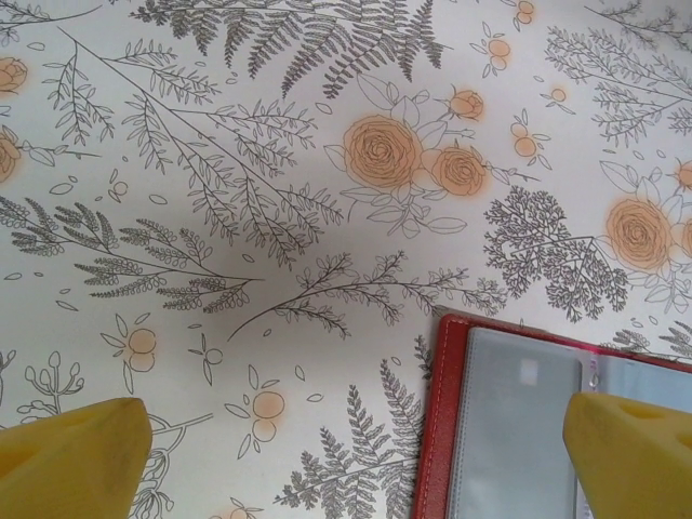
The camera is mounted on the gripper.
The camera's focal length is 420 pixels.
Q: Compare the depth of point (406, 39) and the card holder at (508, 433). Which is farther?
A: Point (406, 39) is the more distant one.
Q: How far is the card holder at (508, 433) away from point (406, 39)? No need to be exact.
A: About 21 cm apart.
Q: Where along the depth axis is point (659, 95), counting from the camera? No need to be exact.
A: Its depth is about 25 cm.
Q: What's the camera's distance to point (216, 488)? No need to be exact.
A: About 17 cm from the camera.
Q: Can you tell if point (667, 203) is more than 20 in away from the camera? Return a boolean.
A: False
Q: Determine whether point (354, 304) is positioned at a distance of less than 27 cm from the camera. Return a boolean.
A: True
